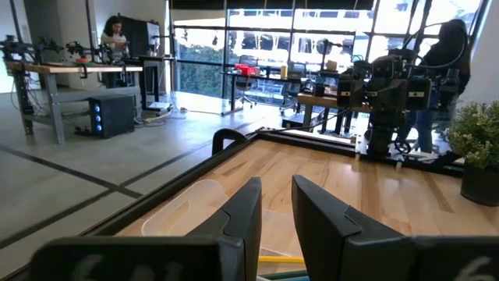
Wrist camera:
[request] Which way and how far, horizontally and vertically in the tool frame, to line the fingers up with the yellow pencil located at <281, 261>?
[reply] right: 28 millimeters, down: 200 millimeters
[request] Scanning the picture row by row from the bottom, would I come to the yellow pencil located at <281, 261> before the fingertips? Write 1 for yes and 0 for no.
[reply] 1
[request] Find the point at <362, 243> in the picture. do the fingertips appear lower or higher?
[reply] higher
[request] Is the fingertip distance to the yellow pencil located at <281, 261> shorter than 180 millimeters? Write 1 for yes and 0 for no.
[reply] 0
